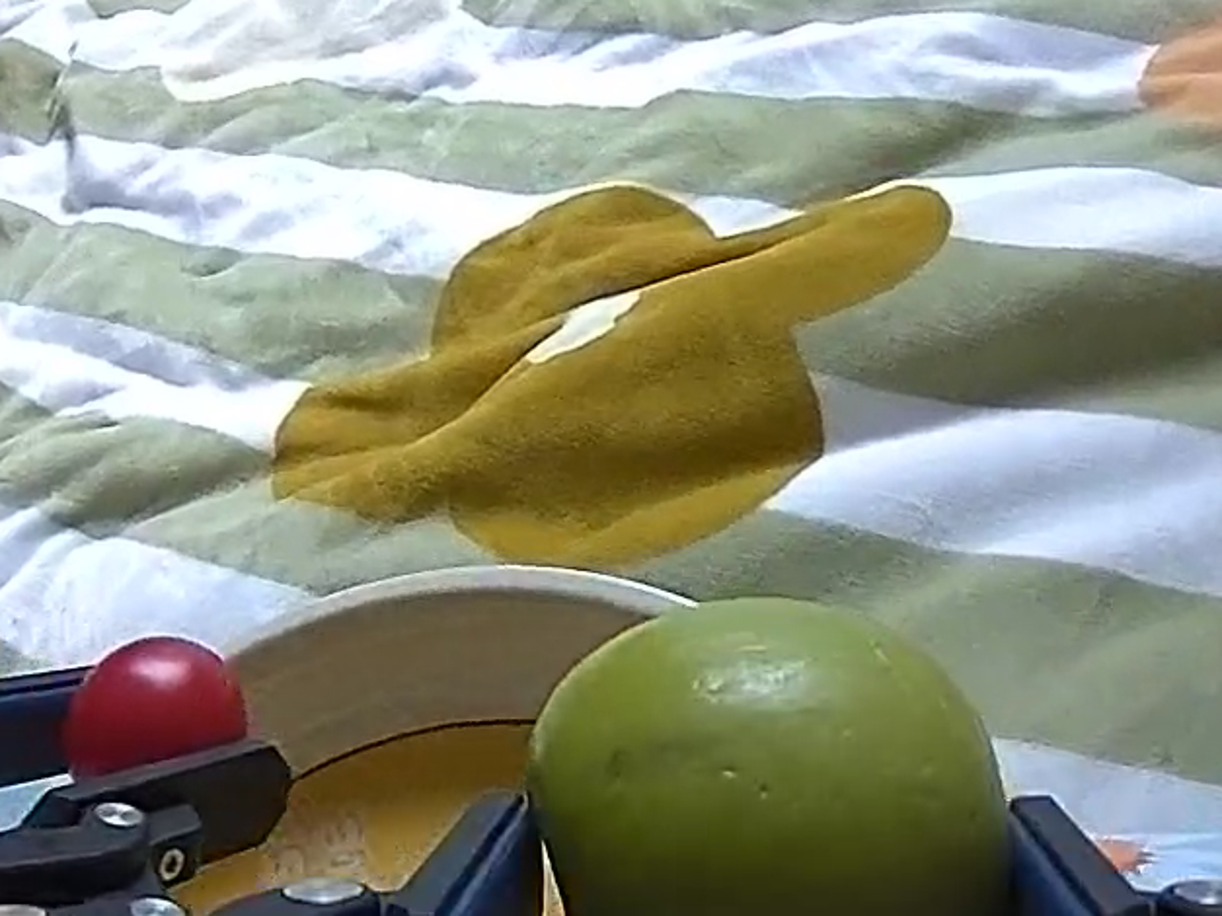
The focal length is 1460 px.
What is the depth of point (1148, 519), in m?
0.503
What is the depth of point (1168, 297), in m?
0.545
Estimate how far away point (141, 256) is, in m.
0.789
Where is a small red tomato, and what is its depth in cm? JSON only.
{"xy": [149, 702], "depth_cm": 22.0}
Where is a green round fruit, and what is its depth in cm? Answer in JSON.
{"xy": [764, 792], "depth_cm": 11.8}
